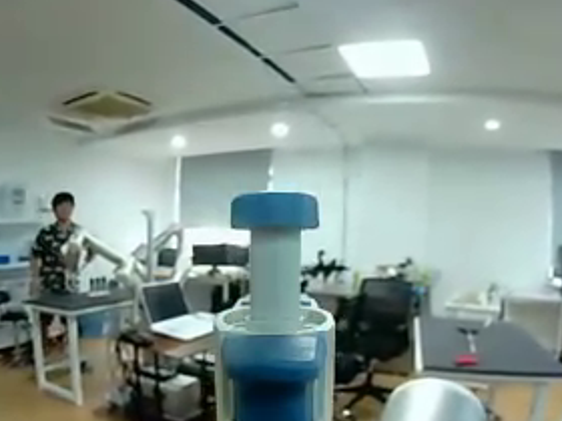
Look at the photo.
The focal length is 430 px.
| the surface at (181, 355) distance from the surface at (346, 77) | 2.68 m |
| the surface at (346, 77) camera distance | 3.52 m |
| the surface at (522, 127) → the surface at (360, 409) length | 3.28 m |
